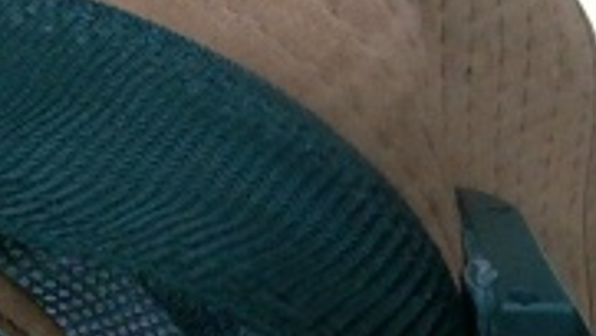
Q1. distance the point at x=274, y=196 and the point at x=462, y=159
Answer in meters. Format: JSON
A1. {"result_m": 0.07}

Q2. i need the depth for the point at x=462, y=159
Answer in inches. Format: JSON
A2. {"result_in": 5}

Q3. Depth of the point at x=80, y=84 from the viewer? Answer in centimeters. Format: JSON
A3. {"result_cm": 9}

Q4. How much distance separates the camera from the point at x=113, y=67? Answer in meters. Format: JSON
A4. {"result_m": 0.09}

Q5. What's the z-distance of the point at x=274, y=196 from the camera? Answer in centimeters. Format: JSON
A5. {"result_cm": 8}

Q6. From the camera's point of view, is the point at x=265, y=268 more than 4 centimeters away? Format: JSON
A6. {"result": true}

